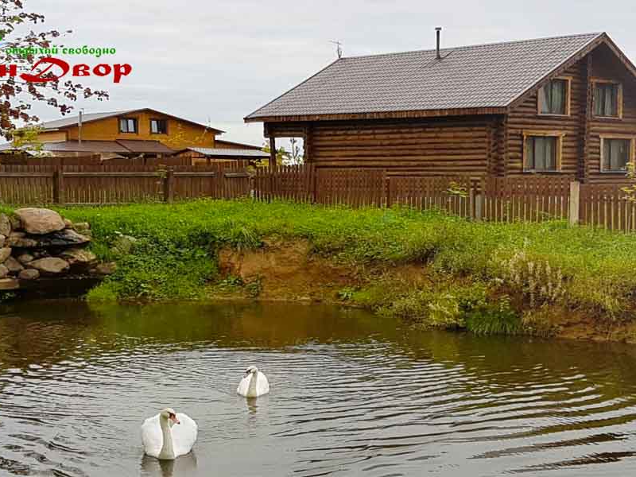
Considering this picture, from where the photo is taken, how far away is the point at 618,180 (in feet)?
107

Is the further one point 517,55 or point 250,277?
point 517,55

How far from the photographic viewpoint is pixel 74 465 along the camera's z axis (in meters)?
9.13

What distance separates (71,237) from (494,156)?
12707 millimetres

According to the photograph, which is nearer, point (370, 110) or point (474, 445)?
point (474, 445)

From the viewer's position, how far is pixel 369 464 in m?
9.00

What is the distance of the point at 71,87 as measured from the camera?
24.1 m

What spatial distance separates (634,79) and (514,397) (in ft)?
74.3

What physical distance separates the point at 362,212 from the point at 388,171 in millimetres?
6680

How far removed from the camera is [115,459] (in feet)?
30.7

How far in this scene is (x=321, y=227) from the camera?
21.0 metres

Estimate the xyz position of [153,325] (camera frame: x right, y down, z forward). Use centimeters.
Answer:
(-296, 156, 1730)

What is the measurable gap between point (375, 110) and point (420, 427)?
2015cm

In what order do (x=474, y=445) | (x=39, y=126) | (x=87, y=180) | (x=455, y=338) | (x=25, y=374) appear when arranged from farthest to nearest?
(x=39, y=126)
(x=87, y=180)
(x=455, y=338)
(x=25, y=374)
(x=474, y=445)

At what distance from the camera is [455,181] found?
77.9 feet

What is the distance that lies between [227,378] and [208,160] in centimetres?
3993

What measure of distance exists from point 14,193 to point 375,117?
10884 mm

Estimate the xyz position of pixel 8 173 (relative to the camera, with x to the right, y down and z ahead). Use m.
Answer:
(-7.84, -1.64, 24.55)

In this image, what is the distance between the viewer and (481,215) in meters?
23.0

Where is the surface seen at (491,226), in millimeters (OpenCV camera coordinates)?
(3784, -269, 20737)

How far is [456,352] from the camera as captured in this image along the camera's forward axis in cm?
1457

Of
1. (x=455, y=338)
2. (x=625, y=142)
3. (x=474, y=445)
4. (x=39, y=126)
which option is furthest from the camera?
(x=39, y=126)

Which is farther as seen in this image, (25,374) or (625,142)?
(625,142)
